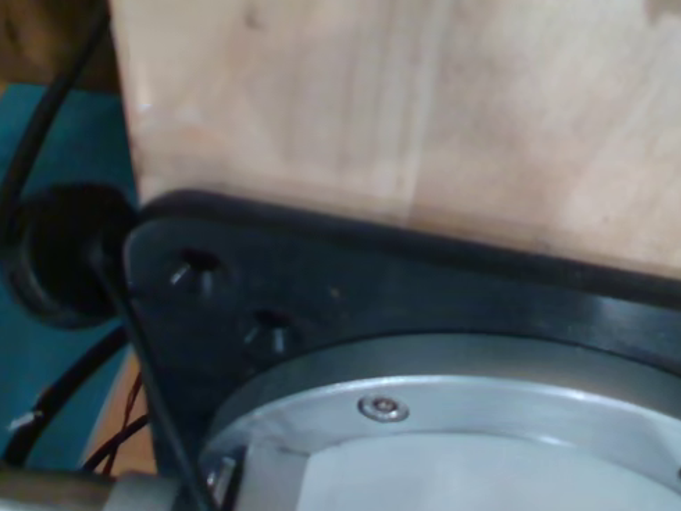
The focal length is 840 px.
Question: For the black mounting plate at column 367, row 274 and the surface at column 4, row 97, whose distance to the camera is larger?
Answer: The surface at column 4, row 97

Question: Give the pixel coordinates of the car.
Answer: No car in view

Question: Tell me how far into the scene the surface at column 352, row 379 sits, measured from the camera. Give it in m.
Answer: Around 0.134 m

